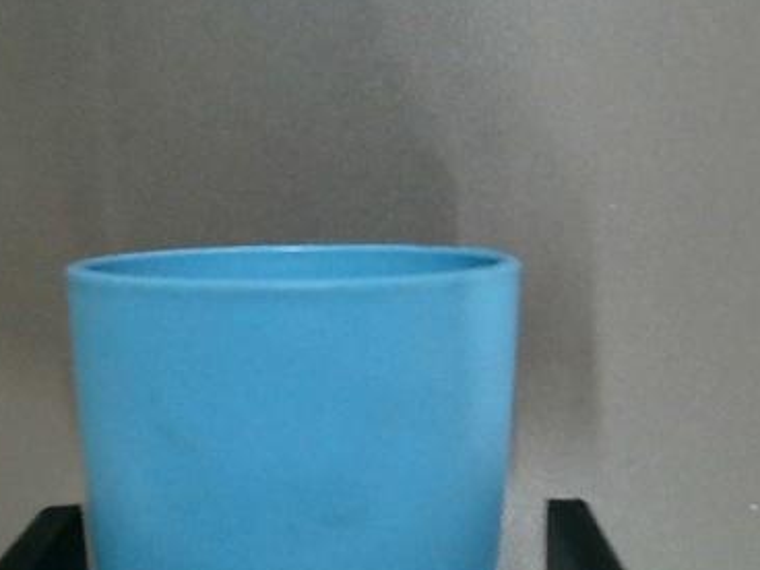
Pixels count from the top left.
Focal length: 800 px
Prompt: Which one, up or down in the camera frame, makes the tool point straight at the cup at (296, 476)?
Response: Up

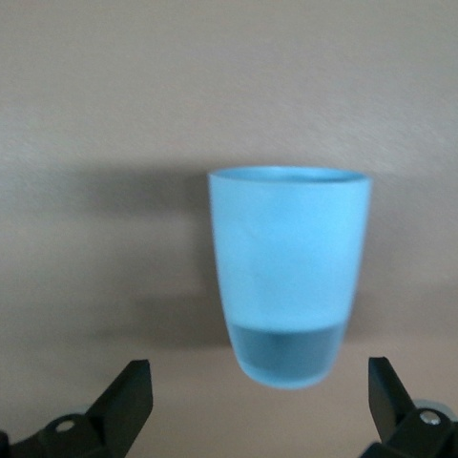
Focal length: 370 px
Prompt: Which one, up or down in the camera frame, makes the tool point straight at the cup at (291, 271)?
Response: Up

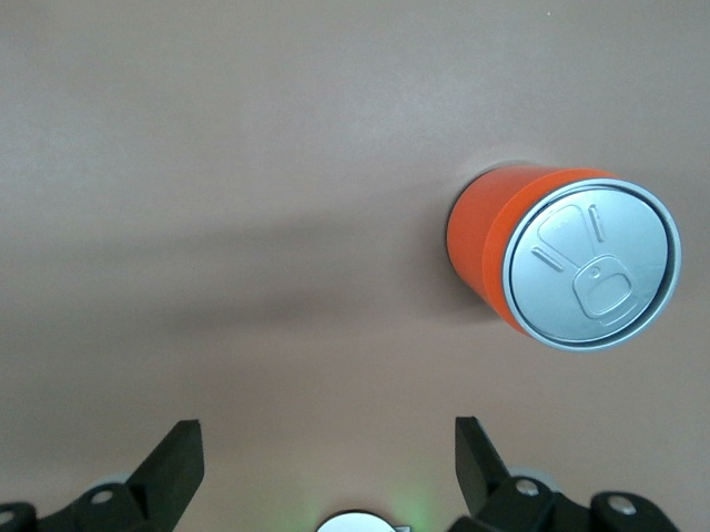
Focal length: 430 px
Prompt: Which one, up or down in the camera frame, makes the tool point straight at the grey pull-tab lid at (590, 265)?
Response: Up

